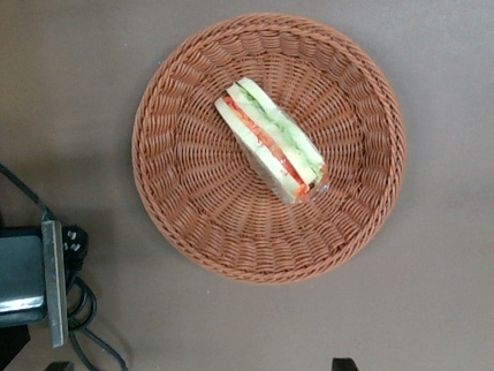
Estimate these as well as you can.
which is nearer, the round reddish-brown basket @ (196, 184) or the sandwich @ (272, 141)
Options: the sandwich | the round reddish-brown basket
the sandwich
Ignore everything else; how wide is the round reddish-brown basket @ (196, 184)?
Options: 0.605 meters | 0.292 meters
0.292 meters
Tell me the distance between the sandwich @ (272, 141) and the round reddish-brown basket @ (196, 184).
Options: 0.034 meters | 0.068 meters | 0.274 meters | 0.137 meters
0.137 meters
